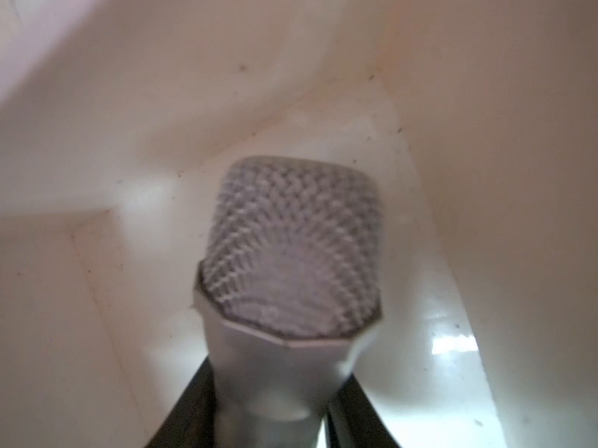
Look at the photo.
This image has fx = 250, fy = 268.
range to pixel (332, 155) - 9.6 cm.
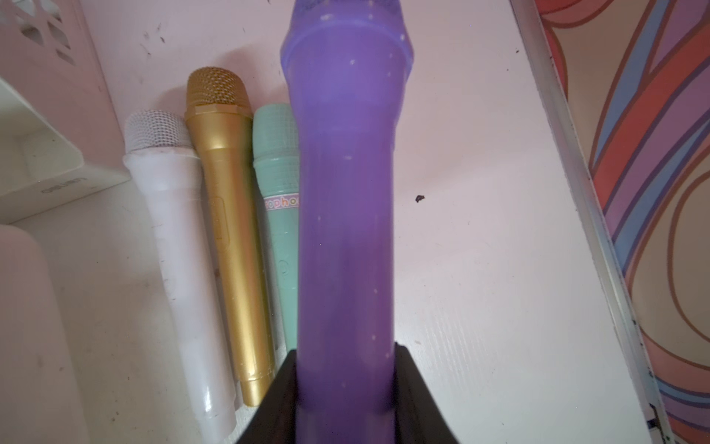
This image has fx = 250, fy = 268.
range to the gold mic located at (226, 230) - 18.3 cm.
